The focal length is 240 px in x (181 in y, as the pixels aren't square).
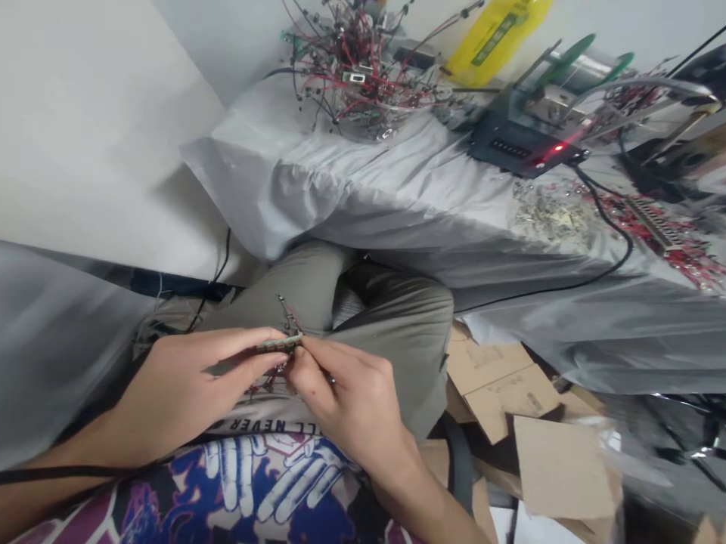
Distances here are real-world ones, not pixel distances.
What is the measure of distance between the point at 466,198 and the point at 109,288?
29.38 inches

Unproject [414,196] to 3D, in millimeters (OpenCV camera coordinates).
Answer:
(59, -122, 310)

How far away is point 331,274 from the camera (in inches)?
22.21

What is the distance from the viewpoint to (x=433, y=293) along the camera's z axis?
60.0 cm

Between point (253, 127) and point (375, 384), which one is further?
point (253, 127)

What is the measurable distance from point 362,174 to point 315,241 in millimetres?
324

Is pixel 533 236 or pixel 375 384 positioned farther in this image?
pixel 533 236

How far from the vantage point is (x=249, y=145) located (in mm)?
249

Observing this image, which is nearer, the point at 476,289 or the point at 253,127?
the point at 253,127

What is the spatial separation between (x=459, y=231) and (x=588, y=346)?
88.7cm

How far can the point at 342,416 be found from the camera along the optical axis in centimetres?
17.2

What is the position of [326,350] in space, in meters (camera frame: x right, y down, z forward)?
(-0.031, 0.087, 0.199)

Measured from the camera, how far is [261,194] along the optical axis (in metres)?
0.298

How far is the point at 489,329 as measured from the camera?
0.888m

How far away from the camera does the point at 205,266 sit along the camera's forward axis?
1.766 feet

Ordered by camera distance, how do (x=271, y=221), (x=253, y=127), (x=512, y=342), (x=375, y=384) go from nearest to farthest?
1. (x=375, y=384)
2. (x=253, y=127)
3. (x=271, y=221)
4. (x=512, y=342)

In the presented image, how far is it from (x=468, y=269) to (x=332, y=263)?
0.290m

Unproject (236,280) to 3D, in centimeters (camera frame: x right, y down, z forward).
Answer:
(-38.1, 3.4, 66.3)

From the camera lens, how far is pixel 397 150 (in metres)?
0.341

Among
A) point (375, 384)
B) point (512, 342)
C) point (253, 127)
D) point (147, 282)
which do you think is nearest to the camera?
point (375, 384)

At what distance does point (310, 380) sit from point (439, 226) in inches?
11.82

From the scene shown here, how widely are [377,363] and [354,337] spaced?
0.247m

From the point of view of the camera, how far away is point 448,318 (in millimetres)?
575
